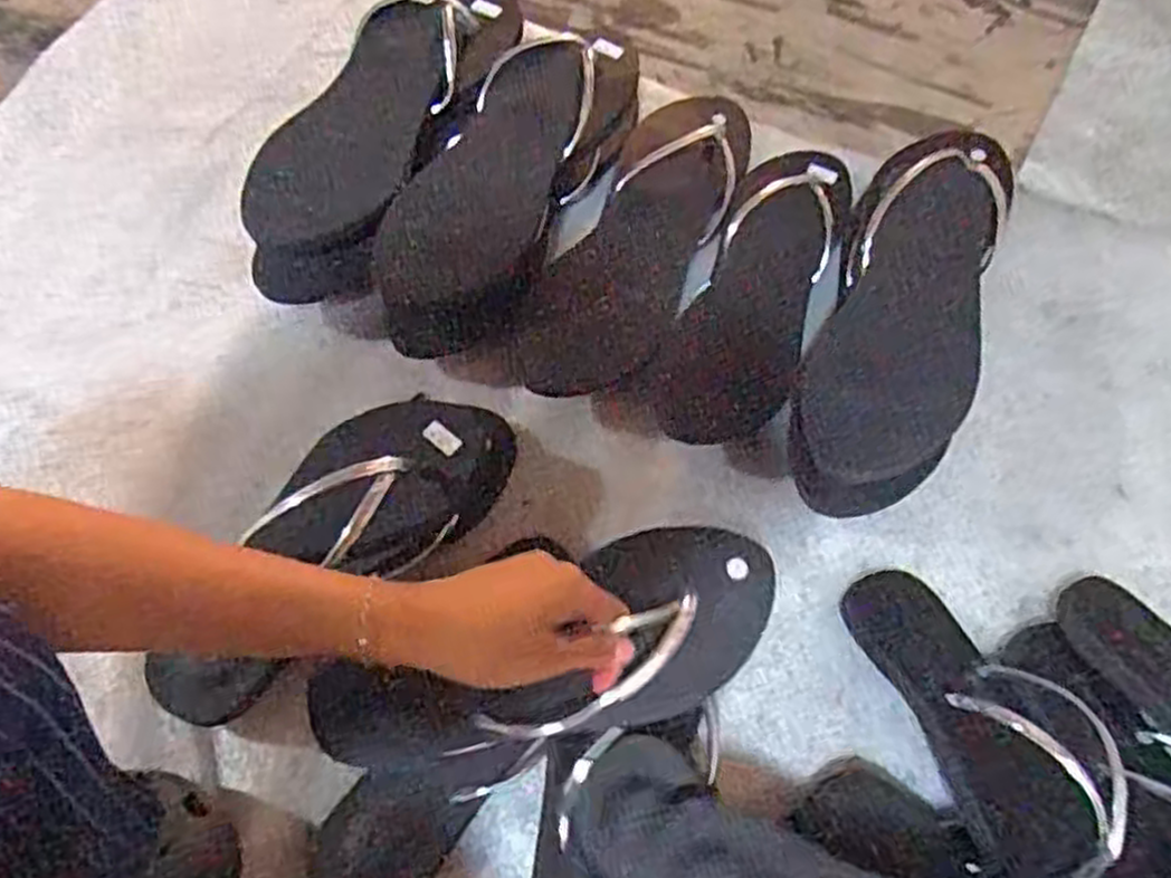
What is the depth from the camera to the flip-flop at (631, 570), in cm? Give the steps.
Opposite edges: (313, 735), (776, 582)
Physical size across the line of sight ≈ 27.2 cm
Size in pixels = √((776 − 313)² + (735 − 582)²) = 488 px
Focal length ≈ 880 px
Distance = focal length × physical size ÷ size in pixels = 880 × 27.2 ÷ 488 = 49.0 cm
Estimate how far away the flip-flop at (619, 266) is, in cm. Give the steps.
Opposite edges: (719, 97), (552, 397)
Physical size across the line of sight ≈ 26.8 cm
Size in pixels = √((719 − 552)² + (397 − 97)²) = 343 px
Distance = focal length × physical size ÷ size in pixels = 880 × 26.8 ÷ 343 = 68.8 cm
